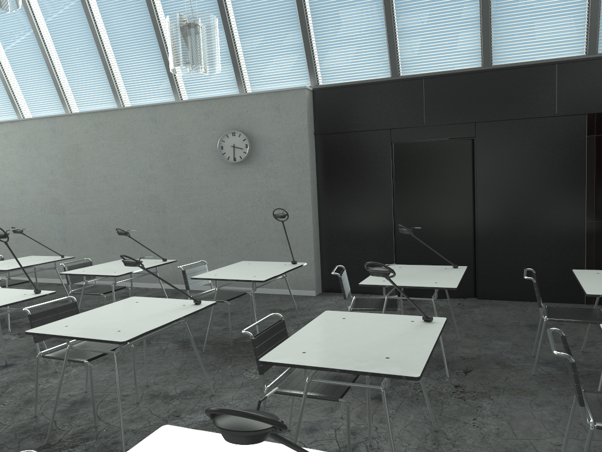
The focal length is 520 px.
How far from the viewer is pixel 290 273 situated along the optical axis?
21.4ft

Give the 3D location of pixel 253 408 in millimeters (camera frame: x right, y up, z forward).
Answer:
(-303, -1166, 3342)

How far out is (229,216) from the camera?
6760 millimetres

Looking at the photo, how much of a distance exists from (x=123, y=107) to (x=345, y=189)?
10.9 feet

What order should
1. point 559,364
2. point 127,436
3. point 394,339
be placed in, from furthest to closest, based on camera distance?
point 559,364
point 127,436
point 394,339

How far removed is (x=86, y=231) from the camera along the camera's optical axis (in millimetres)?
7702

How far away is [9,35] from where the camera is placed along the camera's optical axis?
7624mm

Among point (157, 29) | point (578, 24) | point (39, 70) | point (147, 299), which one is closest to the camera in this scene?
point (147, 299)

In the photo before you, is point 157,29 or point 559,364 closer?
point 559,364

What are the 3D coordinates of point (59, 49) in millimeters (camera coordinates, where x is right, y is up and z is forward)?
(-3432, 2512, 7414)

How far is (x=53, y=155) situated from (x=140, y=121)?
1672 millimetres

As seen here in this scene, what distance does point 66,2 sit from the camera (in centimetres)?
707

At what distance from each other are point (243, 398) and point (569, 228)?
394cm

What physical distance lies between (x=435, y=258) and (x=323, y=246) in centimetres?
140

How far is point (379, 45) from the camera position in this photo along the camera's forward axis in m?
5.96

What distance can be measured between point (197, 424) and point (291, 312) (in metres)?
2.61

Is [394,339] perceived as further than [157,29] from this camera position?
No

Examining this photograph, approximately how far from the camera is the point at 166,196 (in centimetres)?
710

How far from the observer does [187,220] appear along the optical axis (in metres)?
7.01

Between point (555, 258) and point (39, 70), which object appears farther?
point (39, 70)

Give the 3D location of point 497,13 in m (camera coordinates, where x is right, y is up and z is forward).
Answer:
(2.03, 2.20, 5.39)

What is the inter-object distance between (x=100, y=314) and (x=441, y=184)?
4.00 m

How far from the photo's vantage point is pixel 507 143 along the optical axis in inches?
221
